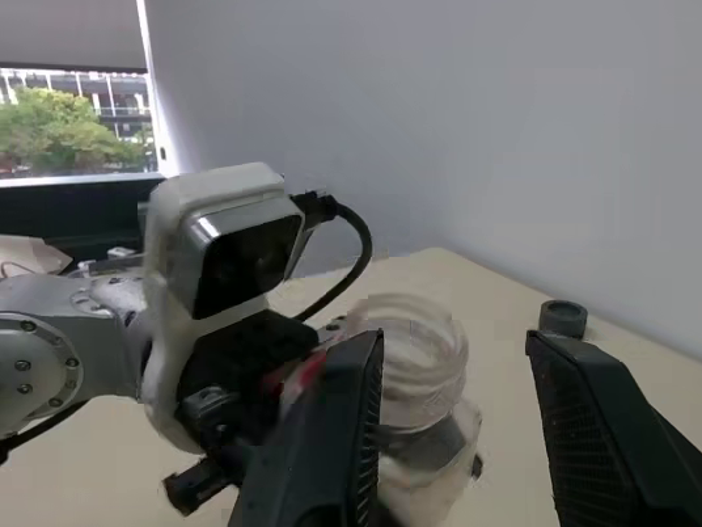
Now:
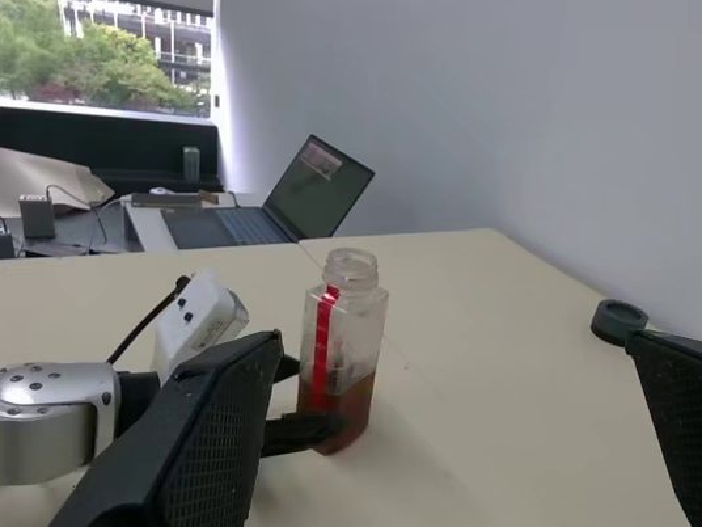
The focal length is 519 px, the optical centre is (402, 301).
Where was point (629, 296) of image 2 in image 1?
[567, 294]
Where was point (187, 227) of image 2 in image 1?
hidden
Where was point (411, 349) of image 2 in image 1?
hidden
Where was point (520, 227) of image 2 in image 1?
[466, 241]
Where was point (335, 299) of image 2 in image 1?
hidden
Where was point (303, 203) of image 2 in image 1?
hidden
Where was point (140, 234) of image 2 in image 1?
hidden
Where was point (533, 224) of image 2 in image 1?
[477, 237]
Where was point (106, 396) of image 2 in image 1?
moved
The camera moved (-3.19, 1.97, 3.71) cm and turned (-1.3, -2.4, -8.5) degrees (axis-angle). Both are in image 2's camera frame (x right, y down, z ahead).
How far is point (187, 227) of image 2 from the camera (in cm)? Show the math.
Same point in image 1: hidden, so can't triangulate
Depth ≈ 107.0 cm
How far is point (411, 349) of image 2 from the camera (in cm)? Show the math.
Same point in image 1: hidden, so can't triangulate
Depth ≈ 54.8 cm
